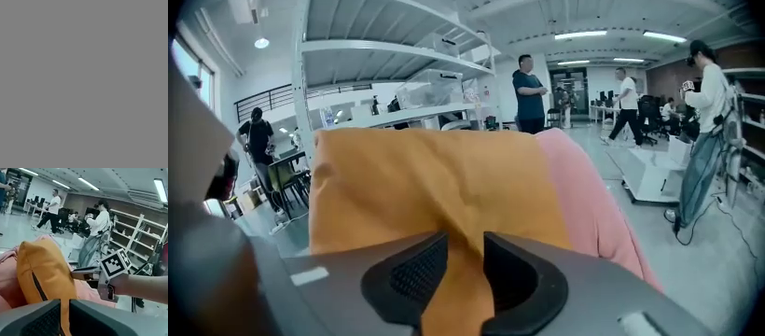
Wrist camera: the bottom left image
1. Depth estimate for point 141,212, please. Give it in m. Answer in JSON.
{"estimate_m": 4.287}
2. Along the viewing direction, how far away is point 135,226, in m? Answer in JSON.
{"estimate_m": 4.320}
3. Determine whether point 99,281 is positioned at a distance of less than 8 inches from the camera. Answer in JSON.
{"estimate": false}
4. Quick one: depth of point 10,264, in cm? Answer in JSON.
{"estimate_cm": 31.1}
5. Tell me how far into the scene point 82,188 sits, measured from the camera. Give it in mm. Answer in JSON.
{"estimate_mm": 5168}
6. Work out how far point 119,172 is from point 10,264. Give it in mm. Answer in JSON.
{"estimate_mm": 4045}
